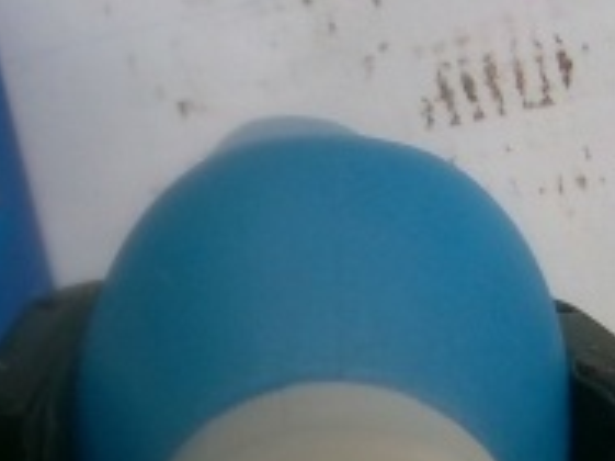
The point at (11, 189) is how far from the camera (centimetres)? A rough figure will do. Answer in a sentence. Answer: Measured from the camera, the point at (11, 189) is 32 centimetres away.
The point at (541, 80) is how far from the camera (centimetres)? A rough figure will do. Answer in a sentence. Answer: Measured from the camera, the point at (541, 80) is 36 centimetres away.
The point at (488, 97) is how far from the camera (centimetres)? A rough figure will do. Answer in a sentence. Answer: Measured from the camera, the point at (488, 97) is 36 centimetres away.
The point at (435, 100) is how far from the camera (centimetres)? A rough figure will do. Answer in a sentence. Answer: Measured from the camera, the point at (435, 100) is 36 centimetres away.
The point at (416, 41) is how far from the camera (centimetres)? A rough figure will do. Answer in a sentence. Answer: Measured from the camera, the point at (416, 41) is 35 centimetres away.
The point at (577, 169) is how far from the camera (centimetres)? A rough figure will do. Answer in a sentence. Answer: Measured from the camera, the point at (577, 169) is 37 centimetres away.
